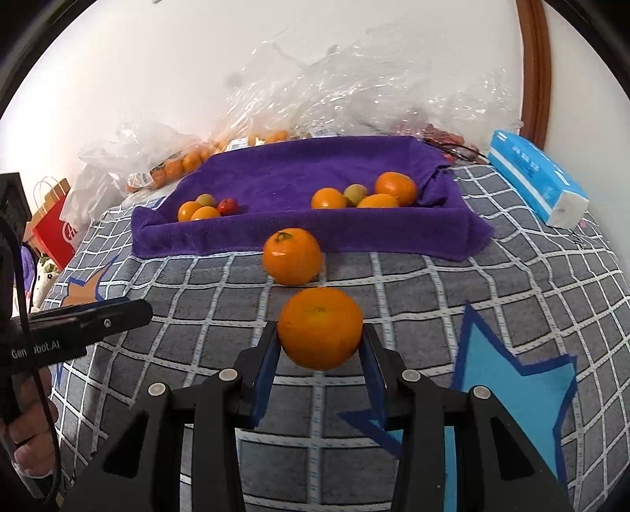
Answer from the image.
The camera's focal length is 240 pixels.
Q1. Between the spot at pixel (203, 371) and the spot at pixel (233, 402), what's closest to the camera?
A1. I'd say the spot at pixel (233, 402).

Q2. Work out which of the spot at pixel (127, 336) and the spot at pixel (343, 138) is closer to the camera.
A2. The spot at pixel (127, 336) is closest.

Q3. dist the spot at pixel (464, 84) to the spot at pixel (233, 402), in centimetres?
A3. Around 59.6 centimetres.

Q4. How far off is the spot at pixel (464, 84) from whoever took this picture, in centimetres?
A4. The depth is 32.6 centimetres.

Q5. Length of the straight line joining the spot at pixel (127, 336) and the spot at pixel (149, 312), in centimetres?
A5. approx 6.1 centimetres

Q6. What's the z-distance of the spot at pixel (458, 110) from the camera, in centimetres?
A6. The spot at pixel (458, 110) sits about 32.4 centimetres away.

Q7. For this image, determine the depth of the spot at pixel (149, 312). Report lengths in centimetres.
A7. 13.6 centimetres or so.

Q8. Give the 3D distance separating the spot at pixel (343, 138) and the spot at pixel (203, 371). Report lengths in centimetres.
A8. 33.6 centimetres

